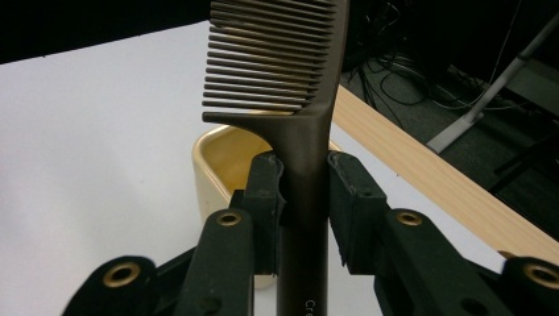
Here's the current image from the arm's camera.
Q: Of the dark comb seen at (299, 132) and the cream cup seen at (227, 154), which one is farther from the camera?
A: the cream cup
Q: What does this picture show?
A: A black gripper holds a dark comb upright in front of a gold or cream container on a white table with a wooden edge, with cables on the floor behind.
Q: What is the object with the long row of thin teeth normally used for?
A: Combing hair
Q: What is the distance between pixel (46, 150) and the cream cup seen at (227, 154), measured point to point? Roughly is fine.
A: 210 millimeters
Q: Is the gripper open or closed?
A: The gripper is closed around the handle of a dark comb.
